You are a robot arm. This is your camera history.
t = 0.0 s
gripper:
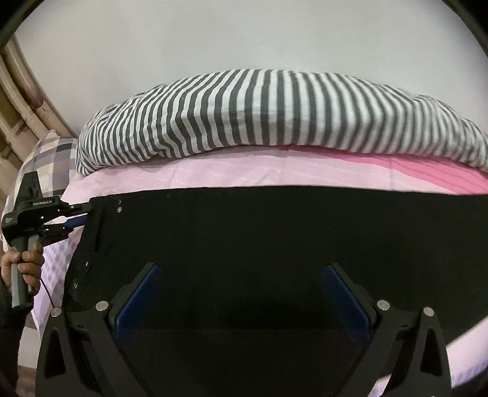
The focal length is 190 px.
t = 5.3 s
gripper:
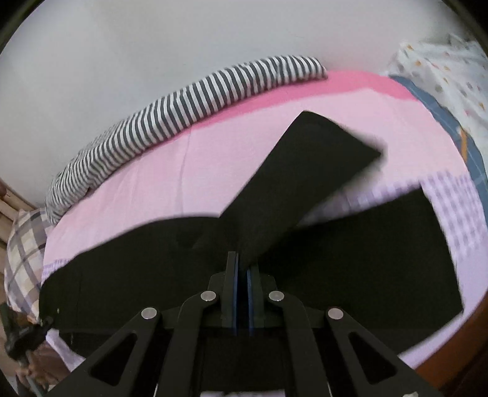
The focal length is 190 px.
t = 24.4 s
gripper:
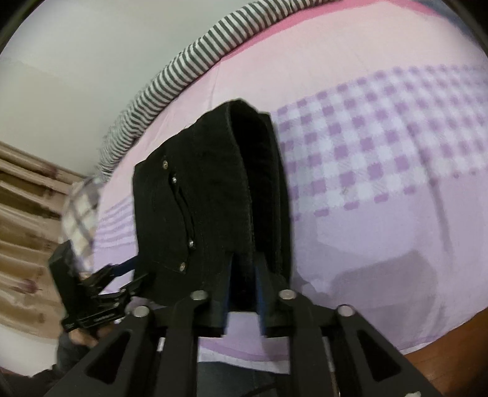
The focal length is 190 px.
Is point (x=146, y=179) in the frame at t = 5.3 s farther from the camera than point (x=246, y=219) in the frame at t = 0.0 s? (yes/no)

yes

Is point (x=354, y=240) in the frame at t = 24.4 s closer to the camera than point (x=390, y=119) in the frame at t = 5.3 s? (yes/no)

yes

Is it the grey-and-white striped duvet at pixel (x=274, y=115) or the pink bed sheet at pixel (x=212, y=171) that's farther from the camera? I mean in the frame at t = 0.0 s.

pink bed sheet

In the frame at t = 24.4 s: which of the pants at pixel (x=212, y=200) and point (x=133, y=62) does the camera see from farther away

point (x=133, y=62)

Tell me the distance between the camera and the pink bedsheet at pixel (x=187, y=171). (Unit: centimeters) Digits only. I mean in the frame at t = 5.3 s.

32.8

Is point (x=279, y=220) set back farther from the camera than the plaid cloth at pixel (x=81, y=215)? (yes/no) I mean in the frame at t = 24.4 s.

no

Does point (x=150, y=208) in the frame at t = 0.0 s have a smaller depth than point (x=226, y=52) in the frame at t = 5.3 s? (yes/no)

yes

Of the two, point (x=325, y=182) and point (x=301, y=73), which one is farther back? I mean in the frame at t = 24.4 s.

point (x=301, y=73)

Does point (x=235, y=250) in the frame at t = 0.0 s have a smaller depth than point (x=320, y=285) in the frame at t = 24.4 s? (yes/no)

no

